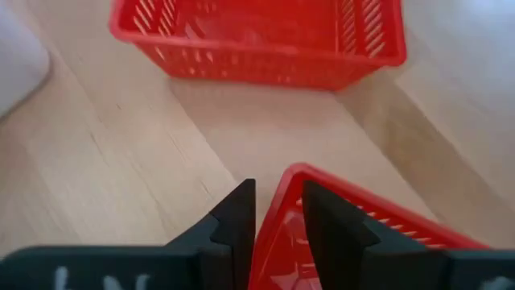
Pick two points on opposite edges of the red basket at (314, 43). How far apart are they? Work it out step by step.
Actual size ≈ 14.6 cm
Opposite edges: (137, 45), (404, 45)
Size in the image = 404 - 137 = 267 px
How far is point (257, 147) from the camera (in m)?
0.179
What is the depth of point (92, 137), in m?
0.173
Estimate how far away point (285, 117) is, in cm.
18.7
